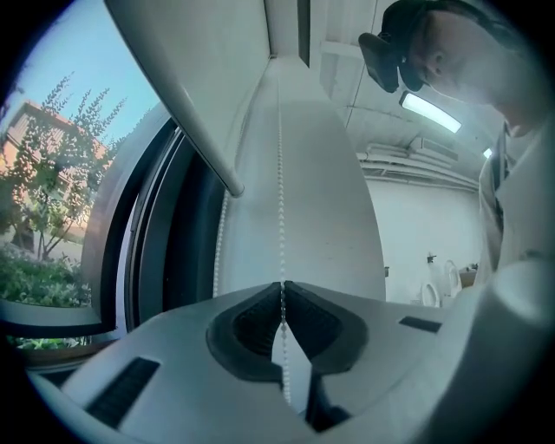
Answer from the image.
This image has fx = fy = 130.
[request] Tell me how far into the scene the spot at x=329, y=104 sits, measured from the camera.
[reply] 25.1 centimeters
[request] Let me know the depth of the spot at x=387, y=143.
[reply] 146.7 centimeters
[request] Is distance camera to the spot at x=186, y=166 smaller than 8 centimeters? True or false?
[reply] false
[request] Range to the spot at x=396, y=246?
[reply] 149.9 centimeters
